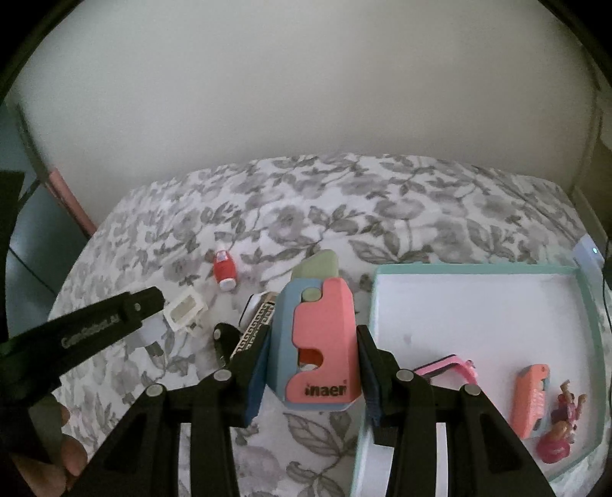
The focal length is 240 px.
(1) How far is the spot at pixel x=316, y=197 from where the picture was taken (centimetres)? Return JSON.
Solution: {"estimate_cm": 34.4}
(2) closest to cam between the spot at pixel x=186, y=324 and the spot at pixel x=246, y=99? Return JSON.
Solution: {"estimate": "spot at pixel x=186, y=324"}
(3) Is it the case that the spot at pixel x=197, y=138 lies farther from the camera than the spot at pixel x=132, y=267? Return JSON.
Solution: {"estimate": true}
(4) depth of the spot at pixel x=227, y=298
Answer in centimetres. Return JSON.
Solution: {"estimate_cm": 26.9}
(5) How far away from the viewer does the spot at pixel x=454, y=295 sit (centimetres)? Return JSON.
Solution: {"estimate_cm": 20.7}
